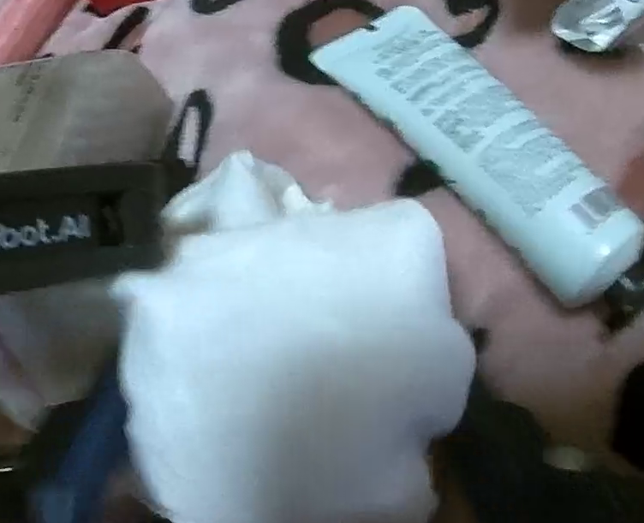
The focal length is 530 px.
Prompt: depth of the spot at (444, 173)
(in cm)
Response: I'd say 11.9 centimetres.

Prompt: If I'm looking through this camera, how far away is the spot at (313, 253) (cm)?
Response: 8.8 centimetres, roughly.

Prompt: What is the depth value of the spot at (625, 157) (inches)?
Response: That's 4.1 inches.

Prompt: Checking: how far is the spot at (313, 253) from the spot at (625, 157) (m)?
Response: 0.076 metres

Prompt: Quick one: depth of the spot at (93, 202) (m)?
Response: Somewhere near 0.089 metres.

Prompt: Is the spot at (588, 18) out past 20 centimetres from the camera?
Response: No.

